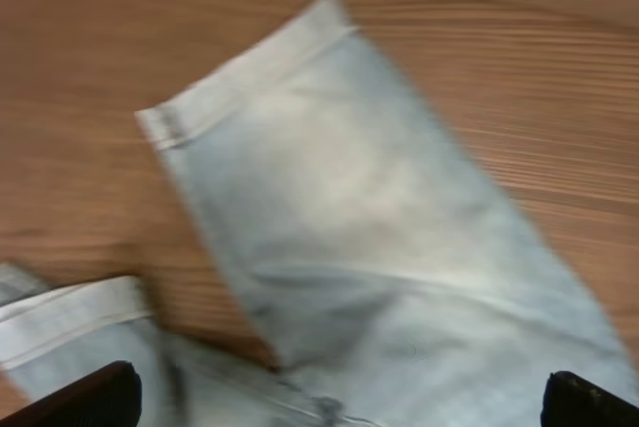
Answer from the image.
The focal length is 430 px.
Which way, left or right in the camera's view, would the cuffed hem at x=176, y=122 move if kicked on the side turned away from the denim at x=419, y=311? right
Suppose the image were accidentally flipped horizontally. Would the cuffed hem at x=176, y=122 then show up to the left or right of the denim at x=419, y=311? right
If you swept your eyes up from the bottom edge of the picture, which of the denim at x=419, y=311 or the cuffed hem at x=176, y=122 would you come to first? the denim
